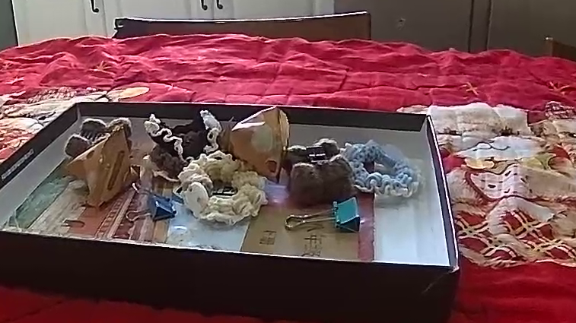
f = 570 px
The brown snack packet at pixel (259, 140) — how wide is it in reality, in millimetres? Roughly is fine. My estimate is 39 mm.
How distant is the shallow dark-rimmed box at pixel (402, 273) from the brown snack packet at pixel (259, 140), in millimetres? Roughly is fine. My estimate is 165 mm.
Depth check: which is nearer the camera, the shallow dark-rimmed box or the brown snack packet at pixel (259, 140)? The shallow dark-rimmed box, it seems.
